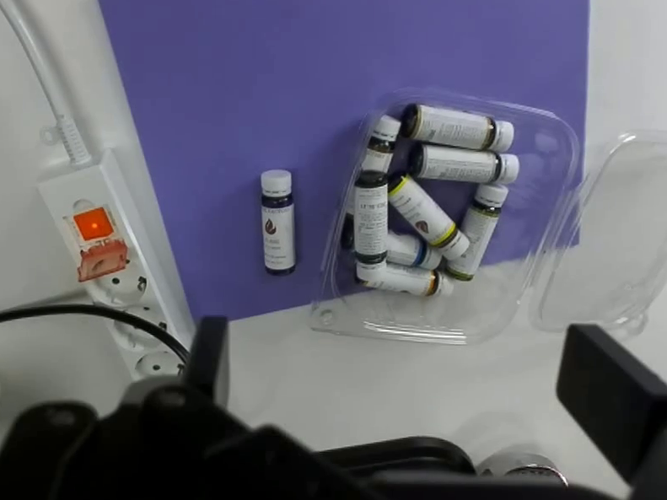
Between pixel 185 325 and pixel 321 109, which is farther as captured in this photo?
pixel 185 325

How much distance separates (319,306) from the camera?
515 mm

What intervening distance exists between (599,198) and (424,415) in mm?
247

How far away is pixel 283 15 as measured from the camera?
1.354 feet

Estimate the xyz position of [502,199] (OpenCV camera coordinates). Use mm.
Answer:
(126, -38, 479)

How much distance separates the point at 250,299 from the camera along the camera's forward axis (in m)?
0.50

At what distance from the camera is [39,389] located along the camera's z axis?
1.641 ft

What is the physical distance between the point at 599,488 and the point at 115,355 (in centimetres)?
53.0

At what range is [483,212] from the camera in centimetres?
48.0

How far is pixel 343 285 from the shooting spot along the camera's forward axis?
1.666ft

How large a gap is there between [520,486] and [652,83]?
47.1cm

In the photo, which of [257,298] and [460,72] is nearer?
[460,72]

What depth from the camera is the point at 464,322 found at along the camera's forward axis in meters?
0.55

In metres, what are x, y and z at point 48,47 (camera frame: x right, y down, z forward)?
(-0.185, -0.131, 0.392)

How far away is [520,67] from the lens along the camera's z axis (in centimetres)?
46.0

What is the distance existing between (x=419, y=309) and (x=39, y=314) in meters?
0.31

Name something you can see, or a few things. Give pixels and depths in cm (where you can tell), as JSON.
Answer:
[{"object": "clear plastic bowl", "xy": [413, 334]}, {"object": "loose bottle", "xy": [280, 221], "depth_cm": 45.0}]

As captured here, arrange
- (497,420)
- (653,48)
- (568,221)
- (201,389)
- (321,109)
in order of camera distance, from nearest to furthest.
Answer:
(201,389) < (321,109) < (653,48) < (568,221) < (497,420)
